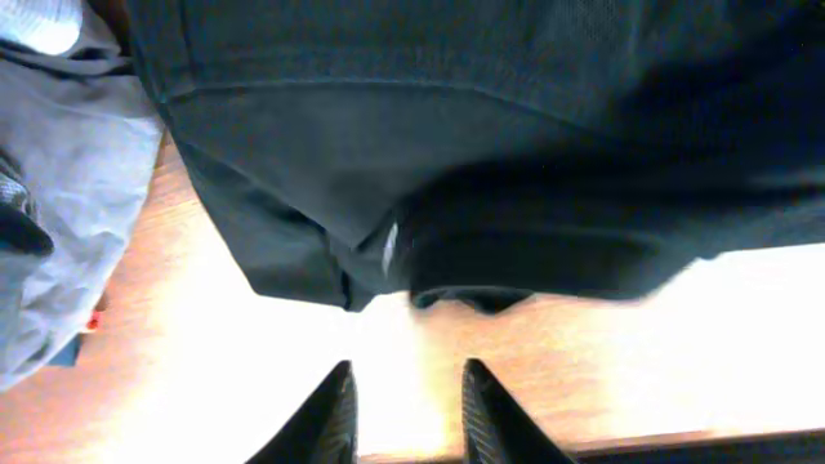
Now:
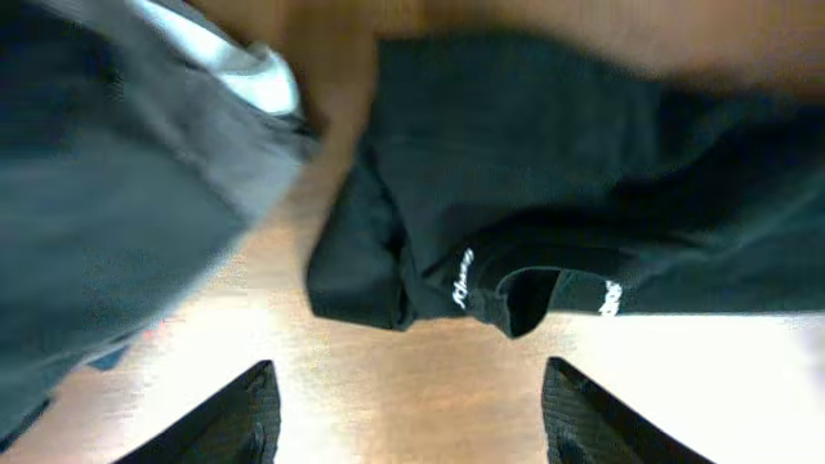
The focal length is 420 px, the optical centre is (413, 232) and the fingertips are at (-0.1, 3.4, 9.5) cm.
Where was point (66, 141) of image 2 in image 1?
out of view
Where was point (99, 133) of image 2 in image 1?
out of view
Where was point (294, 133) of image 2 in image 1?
[113, 72]
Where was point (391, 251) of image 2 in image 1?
[305, 223]
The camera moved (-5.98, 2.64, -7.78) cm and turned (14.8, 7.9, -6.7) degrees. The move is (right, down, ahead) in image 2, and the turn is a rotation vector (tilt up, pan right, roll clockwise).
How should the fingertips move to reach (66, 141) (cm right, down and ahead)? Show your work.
Match in image 1: out of view, so can't triangulate
Depth ≈ 14.3 cm
Right of the camera ≈ -12.0 cm
Down from the camera ≈ -3.2 cm
From the fingertips = (right, down, depth) − fingertips = (-12.0, -3.2, 14.3) − (-0.1, 3.4, 9.5) = (-11.9, -6.6, 4.8) cm
Between the fingers? no
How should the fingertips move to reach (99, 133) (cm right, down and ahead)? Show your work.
Match in image 1: out of view, so can't triangulate
Depth ≈ 14.6 cm
Right of the camera ≈ -11.1 cm
Down from the camera ≈ -3.5 cm
From the fingertips = (right, down, depth) − fingertips = (-11.1, -3.5, 14.6) − (-0.1, 3.4, 9.5) = (-11.0, -6.9, 5.1) cm
Between the fingers? no
